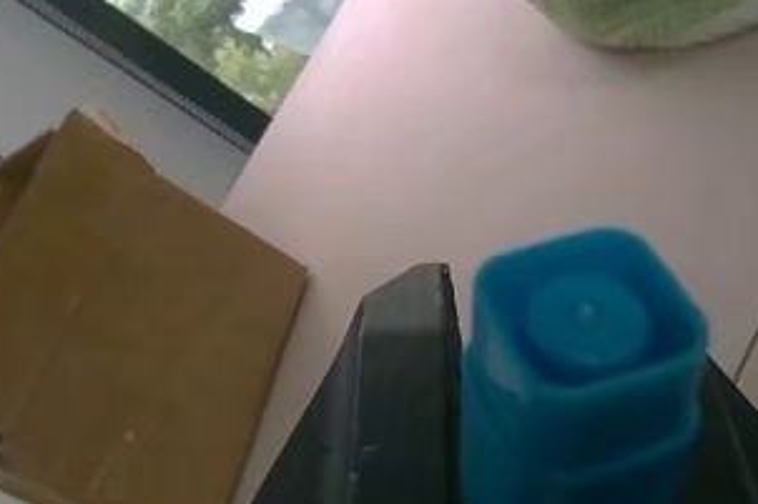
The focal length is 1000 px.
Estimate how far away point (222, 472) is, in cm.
42.5
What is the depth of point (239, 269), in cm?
44.6
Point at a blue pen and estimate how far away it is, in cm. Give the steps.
Pixel: (578, 392)
Edge pixels: (461, 484), (679, 491)
Apparent span = √((679 - 461)² + (491 - 484)²) = 218 px
True span ≈ 1.3 cm
Distance = focal length × true span / apparent span = 1000 × 1.3 / 218 = 6.0 cm
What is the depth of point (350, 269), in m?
0.445
